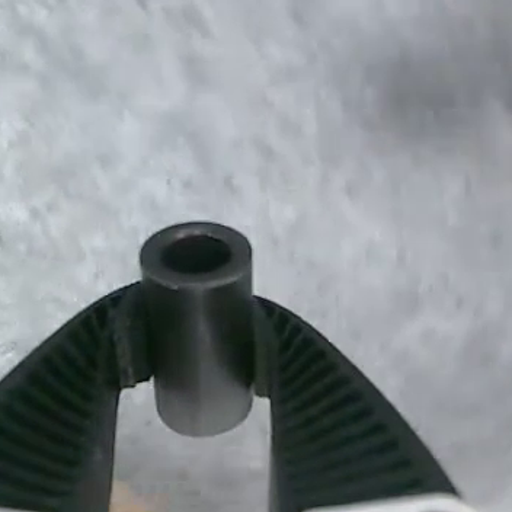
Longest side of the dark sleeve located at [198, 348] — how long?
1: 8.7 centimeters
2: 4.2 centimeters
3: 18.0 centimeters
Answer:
2
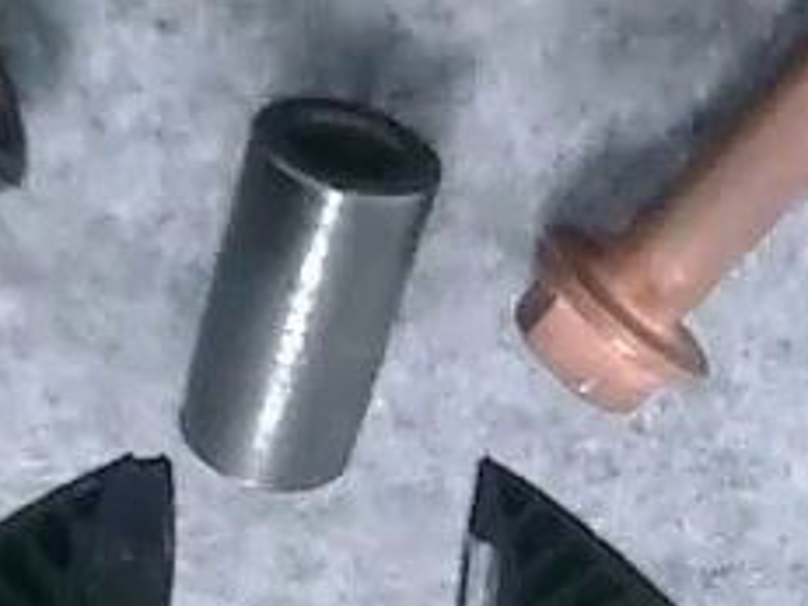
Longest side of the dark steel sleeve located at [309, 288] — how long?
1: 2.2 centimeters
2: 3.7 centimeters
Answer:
2
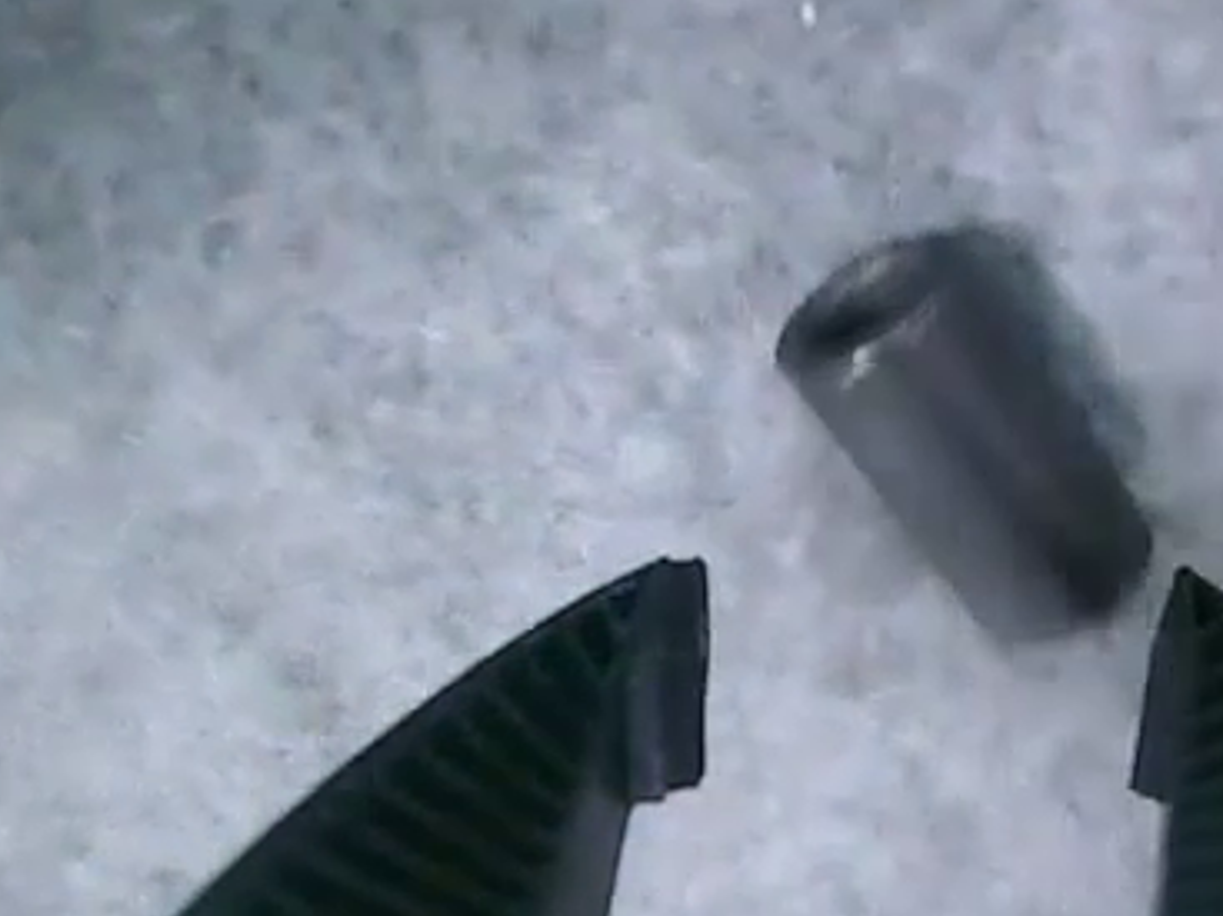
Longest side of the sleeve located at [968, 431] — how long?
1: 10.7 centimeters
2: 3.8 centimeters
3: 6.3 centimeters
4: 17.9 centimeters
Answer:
2
